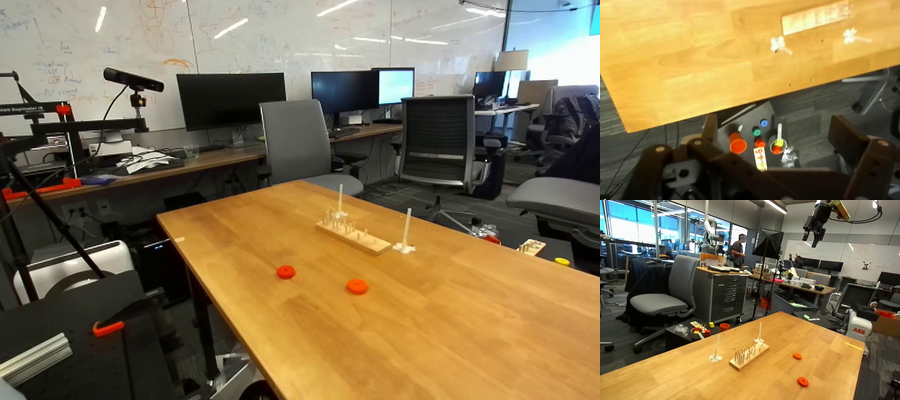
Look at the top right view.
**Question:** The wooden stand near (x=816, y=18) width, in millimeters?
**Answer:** 58 millimeters

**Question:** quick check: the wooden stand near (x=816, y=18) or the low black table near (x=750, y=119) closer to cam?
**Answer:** The wooden stand

